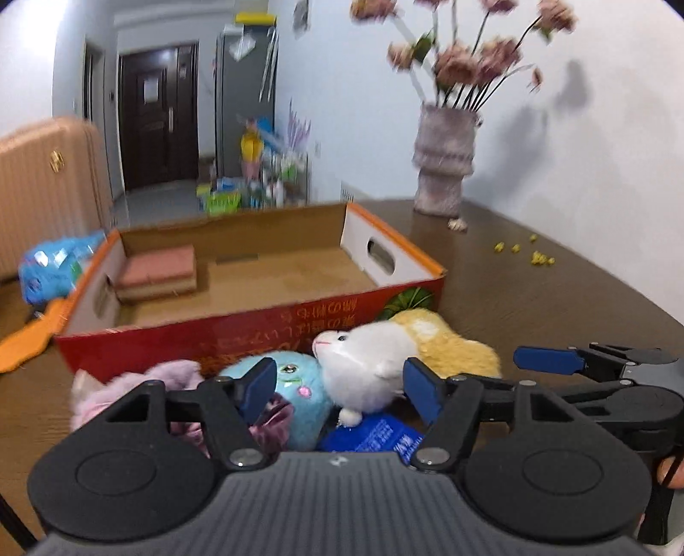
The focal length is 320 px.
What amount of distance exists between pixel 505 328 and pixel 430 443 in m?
0.30

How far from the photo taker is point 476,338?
305mm

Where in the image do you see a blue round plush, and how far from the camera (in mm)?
(300, 393), 192 mm

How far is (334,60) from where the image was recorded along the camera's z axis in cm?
143.0

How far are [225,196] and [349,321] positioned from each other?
2.69 meters

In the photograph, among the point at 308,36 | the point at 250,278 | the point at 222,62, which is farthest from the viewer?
the point at 222,62

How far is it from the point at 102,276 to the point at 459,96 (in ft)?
2.15

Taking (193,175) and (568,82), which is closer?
(568,82)

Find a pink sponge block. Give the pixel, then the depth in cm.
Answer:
(159, 274), 32.1 cm

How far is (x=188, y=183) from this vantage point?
395.1cm

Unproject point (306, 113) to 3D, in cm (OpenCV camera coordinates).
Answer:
(-22.7, -115.0, 190.9)

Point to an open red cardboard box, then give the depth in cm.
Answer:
[257,326], 22.3 cm

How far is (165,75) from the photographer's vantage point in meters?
3.20

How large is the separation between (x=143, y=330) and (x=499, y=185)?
2.696 feet

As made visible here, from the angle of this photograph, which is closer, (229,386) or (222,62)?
(229,386)

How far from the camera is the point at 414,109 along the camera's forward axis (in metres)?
0.99

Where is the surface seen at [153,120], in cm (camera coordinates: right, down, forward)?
(-260.3, -229.4, 345.1)

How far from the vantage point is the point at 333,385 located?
186 millimetres

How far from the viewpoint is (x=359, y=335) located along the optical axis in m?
0.20

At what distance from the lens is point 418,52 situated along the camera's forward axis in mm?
443
